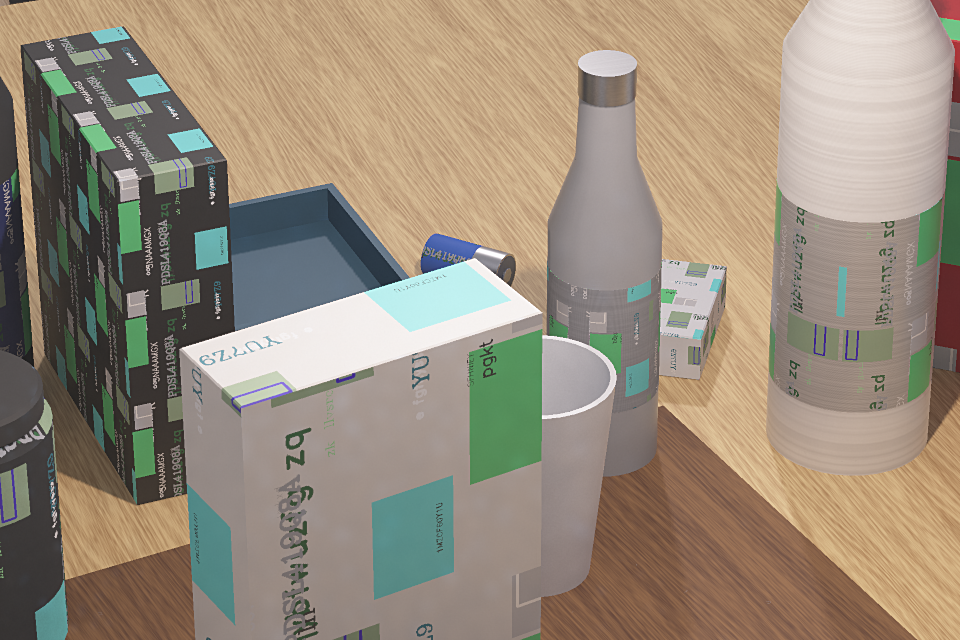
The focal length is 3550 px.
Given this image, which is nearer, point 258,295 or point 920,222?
point 920,222

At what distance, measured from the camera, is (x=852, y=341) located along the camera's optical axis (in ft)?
6.083

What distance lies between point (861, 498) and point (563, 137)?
43.7 cm

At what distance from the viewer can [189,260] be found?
1.814 m

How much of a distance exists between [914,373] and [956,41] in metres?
0.178

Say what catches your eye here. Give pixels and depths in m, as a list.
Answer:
- box [124, 244]: 1.794 m

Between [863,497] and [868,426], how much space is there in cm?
3.8

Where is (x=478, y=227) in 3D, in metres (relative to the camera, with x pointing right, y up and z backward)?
(-0.001, 0.056, -2.132)

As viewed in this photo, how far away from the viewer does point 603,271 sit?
5.996 feet

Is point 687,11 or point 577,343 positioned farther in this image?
point 687,11

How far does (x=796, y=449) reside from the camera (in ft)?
6.241

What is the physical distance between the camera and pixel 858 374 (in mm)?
1864

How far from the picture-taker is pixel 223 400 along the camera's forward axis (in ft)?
5.077

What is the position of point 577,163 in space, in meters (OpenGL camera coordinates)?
(0.050, 0.080, -1.822)

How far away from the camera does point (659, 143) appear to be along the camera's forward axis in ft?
7.296

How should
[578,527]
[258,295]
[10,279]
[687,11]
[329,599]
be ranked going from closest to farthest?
[329,599] < [578,527] < [10,279] < [258,295] < [687,11]

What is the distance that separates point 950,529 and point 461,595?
32.3 cm

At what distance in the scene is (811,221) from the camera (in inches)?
72.01
